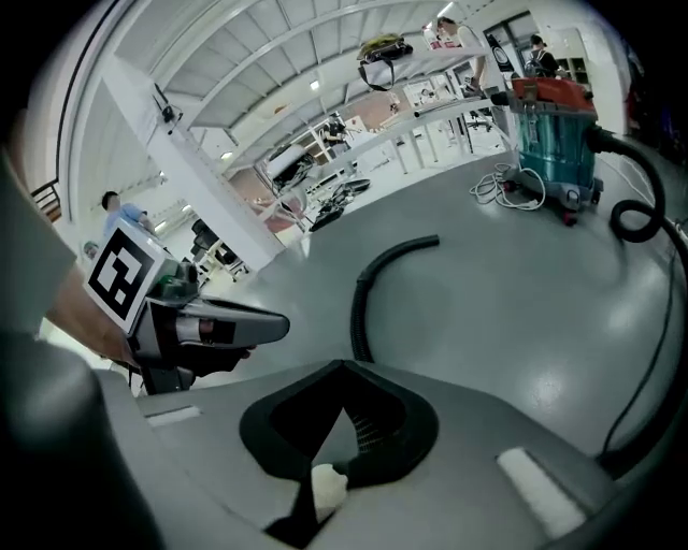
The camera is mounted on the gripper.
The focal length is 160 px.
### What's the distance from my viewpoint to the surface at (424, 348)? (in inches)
12.2 in

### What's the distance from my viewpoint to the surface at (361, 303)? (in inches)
17.4 in

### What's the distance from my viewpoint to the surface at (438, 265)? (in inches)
16.8 in

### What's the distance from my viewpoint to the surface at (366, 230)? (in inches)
29.5 in

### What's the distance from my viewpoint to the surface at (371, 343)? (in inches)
14.9 in

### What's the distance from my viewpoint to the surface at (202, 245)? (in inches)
76.8 in

